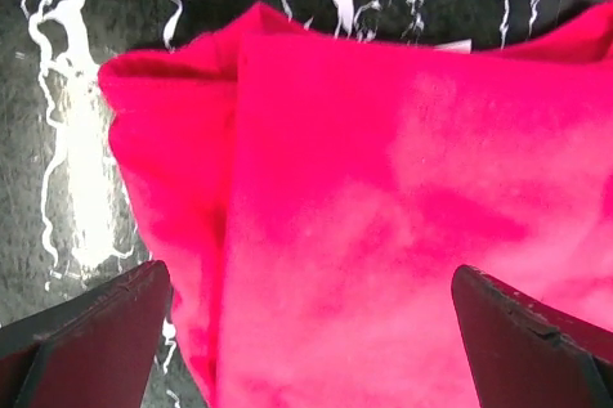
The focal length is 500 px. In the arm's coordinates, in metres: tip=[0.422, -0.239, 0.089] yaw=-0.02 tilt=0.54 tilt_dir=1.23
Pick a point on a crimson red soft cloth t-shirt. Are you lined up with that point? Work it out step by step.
Crimson red soft cloth t-shirt: at (316, 176)
Spot straight below the gripper: (288, 222)
Error right in the image: about 0.011 m
Error up in the image: about 0.018 m
Image right, in the arm's axes = (cos(yaw), sin(yaw)) = (cos(-0.02), sin(-0.02)) = (1.000, -0.020)
Image up, in the arm's axes = (-sin(yaw), cos(yaw)) = (0.020, 1.000)
Move = error right * image right + error up * image up = 0.011 * (1.000, -0.020) + 0.018 * (0.020, 1.000) = (0.011, 0.018) m
Target = tip + move = (0.422, -0.239) + (0.011, 0.018) = (0.433, -0.221) m
Length of the move = sqrt(0.011^2 + 0.018^2) = 0.021 m
Lined up (within 0.02 m)? 0.021 >= 0.02, so no
